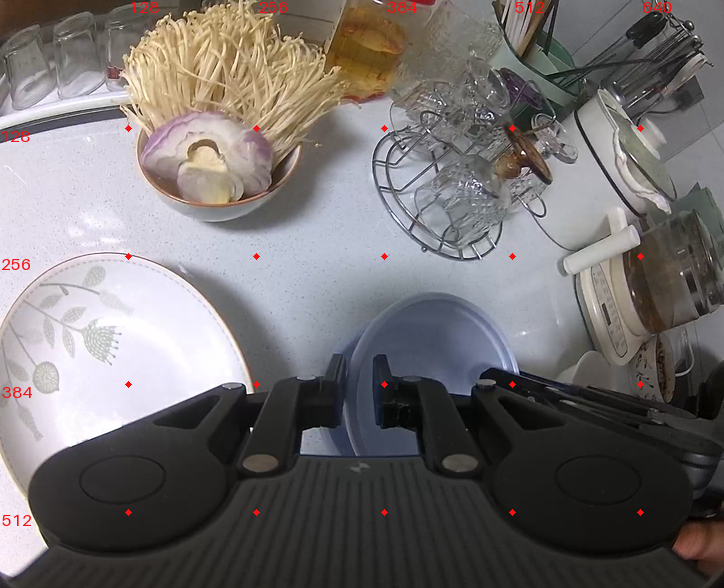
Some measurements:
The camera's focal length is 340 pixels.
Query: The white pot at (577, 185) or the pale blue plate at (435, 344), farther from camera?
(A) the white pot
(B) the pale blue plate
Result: A
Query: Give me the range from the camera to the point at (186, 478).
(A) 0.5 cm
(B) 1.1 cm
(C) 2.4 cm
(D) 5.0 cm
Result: D
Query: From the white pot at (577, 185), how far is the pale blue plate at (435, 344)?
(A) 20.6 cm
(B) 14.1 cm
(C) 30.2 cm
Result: C
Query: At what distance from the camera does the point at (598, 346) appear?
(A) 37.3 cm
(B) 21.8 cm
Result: A
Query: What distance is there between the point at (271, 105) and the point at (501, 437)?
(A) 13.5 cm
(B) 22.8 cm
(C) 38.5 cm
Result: B
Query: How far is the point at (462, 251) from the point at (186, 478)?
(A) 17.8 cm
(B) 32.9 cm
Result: B
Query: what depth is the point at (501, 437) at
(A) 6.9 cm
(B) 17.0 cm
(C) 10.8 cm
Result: A
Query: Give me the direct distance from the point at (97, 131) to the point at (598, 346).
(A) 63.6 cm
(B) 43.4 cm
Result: A
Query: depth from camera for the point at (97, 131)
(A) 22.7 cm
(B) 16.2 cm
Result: A
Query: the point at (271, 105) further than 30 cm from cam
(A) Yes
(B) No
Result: B
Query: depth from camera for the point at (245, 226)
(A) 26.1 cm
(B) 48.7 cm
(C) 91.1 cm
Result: A
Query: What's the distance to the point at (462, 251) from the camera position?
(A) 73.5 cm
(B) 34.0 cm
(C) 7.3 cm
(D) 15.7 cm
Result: B
